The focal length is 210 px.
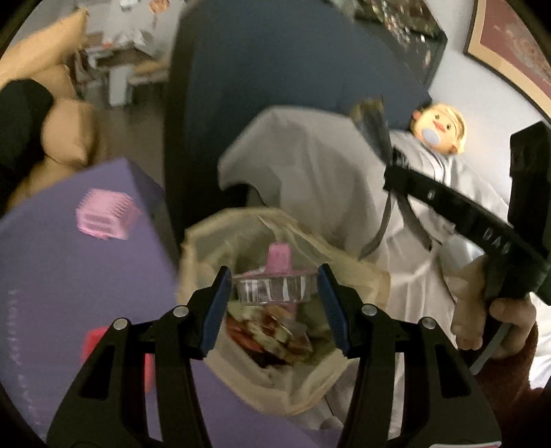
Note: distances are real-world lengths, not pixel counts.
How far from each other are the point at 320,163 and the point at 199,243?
0.665ft

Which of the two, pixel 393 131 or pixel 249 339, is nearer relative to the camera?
pixel 249 339

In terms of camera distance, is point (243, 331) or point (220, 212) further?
point (220, 212)

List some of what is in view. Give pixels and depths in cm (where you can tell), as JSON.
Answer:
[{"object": "doll", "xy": [437, 129], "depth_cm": 62.6}, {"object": "red cap", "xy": [93, 341]}, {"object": "purple-covered table", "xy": [69, 276]}, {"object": "pink peel-off lid", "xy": [276, 288], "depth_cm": 11.2}, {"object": "beige trash bag", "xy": [358, 272], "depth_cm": 27.6}]

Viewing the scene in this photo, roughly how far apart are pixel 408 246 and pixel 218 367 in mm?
543

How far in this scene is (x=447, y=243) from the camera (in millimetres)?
448

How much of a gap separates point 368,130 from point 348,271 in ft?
0.678

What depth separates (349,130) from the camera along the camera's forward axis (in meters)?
0.340

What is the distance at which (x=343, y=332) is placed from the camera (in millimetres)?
69

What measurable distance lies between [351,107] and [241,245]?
1.591 ft

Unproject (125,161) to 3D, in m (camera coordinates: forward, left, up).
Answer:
(0.330, 0.290, 0.117)

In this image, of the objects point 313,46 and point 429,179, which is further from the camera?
point 313,46

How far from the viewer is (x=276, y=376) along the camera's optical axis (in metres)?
0.171

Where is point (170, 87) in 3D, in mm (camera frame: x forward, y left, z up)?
(493, 308, 403)

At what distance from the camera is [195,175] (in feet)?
1.405

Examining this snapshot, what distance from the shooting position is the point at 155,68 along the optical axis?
1.315 m

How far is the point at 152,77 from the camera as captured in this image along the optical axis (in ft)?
4.406

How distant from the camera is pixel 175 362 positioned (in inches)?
1.95
